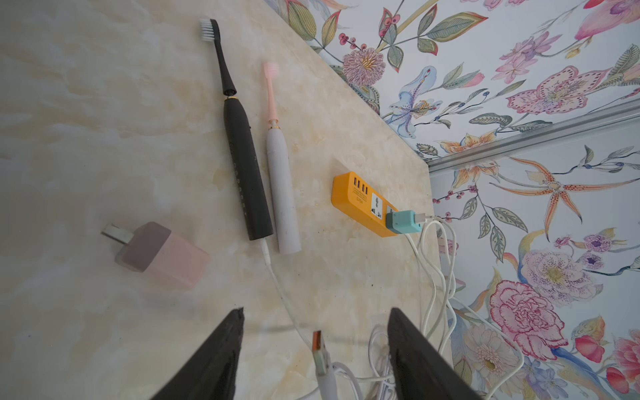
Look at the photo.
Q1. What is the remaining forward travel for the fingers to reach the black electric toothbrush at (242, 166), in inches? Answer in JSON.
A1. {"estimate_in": 5.7}

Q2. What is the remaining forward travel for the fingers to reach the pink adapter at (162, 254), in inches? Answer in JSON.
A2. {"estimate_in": 1.9}

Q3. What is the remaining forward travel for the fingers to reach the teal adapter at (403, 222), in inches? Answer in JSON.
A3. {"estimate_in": 9.4}

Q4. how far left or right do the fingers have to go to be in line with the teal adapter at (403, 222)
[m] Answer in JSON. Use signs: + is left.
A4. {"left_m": -0.137}

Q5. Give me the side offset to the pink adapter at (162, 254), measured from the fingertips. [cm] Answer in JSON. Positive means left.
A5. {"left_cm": 9.7}

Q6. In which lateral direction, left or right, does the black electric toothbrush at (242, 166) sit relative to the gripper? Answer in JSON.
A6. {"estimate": "left"}

